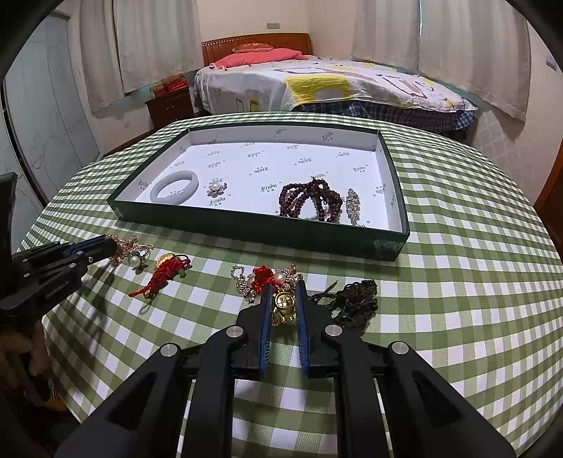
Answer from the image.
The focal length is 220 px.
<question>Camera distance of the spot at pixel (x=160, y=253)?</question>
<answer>Somewhere near 18.9 cm.</answer>
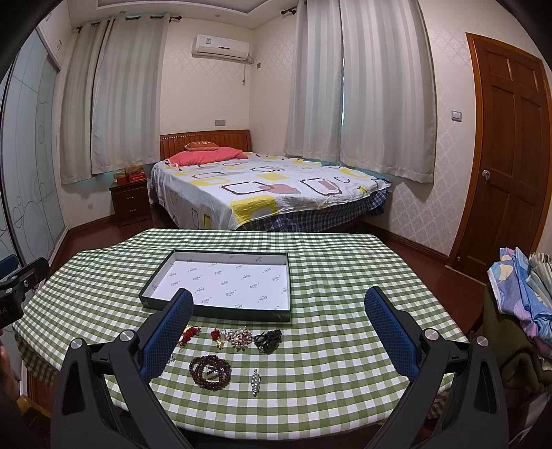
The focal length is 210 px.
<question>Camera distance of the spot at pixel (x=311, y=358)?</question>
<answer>Somewhere near 31.3 cm.</answer>
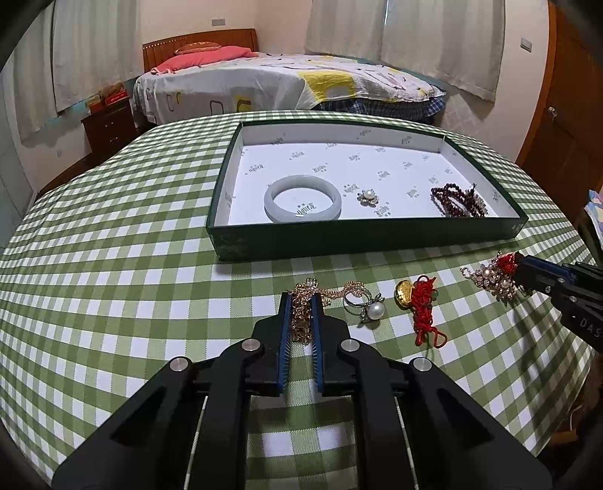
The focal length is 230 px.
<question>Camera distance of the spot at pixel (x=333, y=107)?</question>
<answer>Somewhere near 58.1 cm.</answer>
